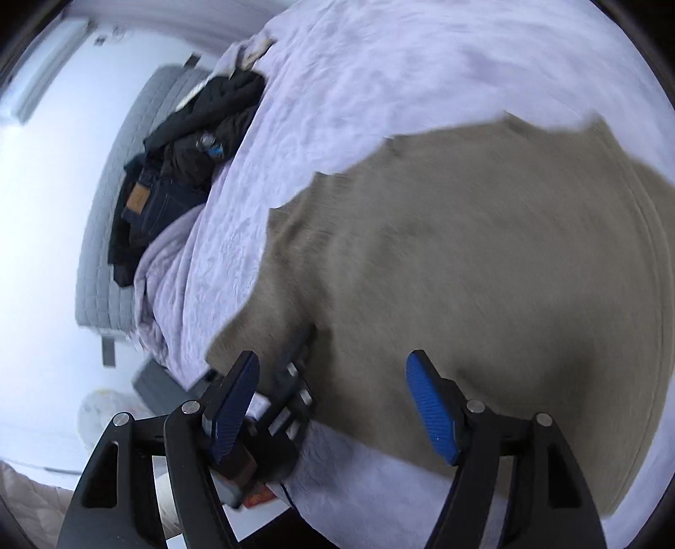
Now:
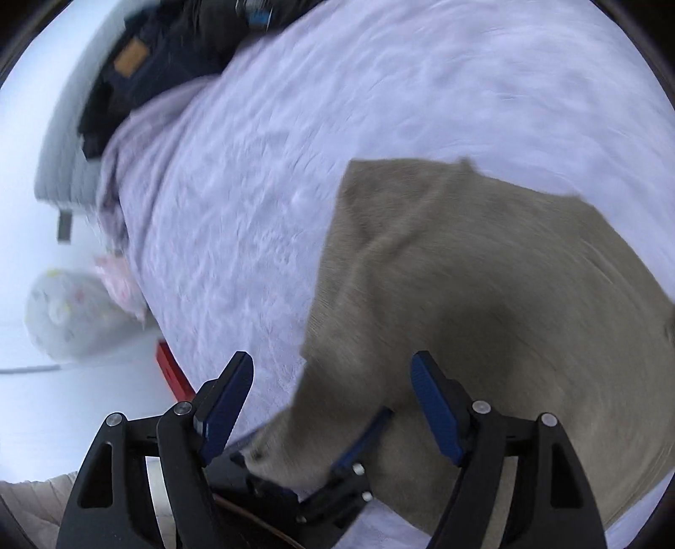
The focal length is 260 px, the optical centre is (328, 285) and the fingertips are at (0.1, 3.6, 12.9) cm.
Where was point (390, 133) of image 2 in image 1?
[292, 188]
